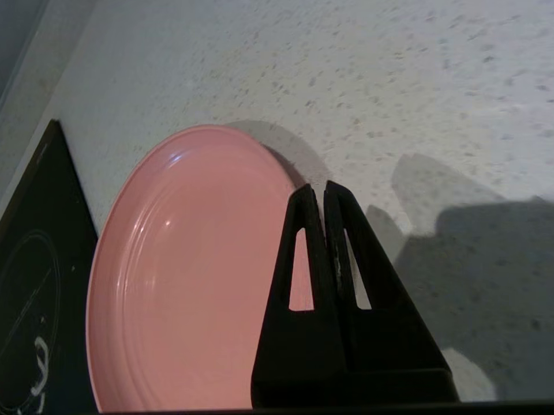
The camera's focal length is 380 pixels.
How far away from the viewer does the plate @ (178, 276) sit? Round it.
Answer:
About 25 cm.
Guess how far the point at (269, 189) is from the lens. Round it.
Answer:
About 21 cm.
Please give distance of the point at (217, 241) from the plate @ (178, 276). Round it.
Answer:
About 4 cm.
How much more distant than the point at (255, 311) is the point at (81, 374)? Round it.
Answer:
About 13 cm.
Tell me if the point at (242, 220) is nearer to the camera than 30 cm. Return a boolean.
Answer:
True
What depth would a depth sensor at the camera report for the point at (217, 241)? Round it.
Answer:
About 23 cm.
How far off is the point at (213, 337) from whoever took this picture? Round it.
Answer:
About 22 cm.
